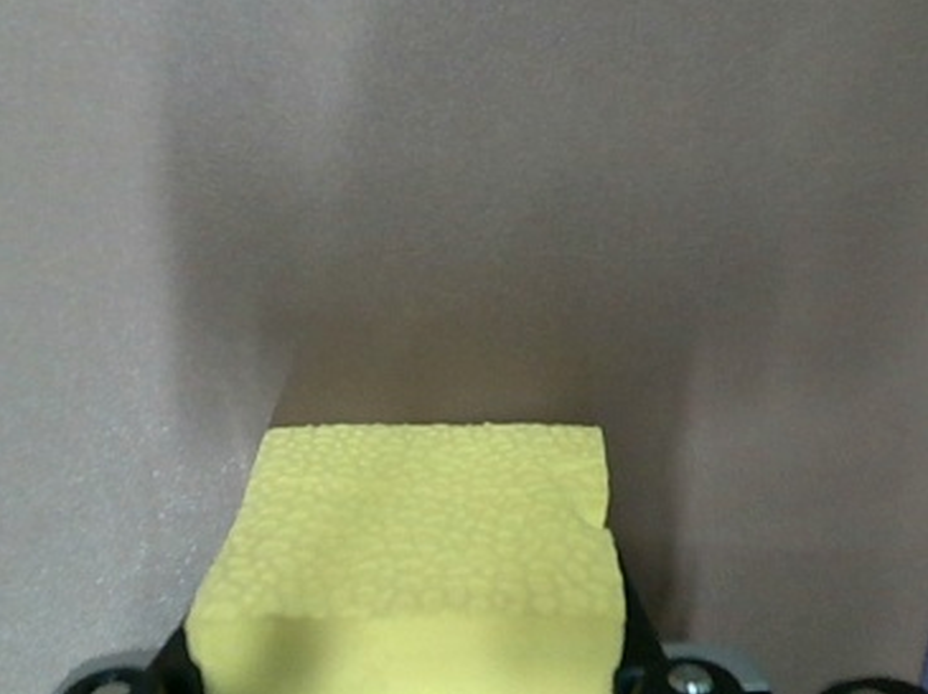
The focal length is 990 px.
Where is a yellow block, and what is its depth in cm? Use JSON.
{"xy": [402, 624], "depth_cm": 11.7}
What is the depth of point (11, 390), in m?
0.172
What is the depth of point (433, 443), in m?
0.164
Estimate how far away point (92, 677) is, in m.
0.115
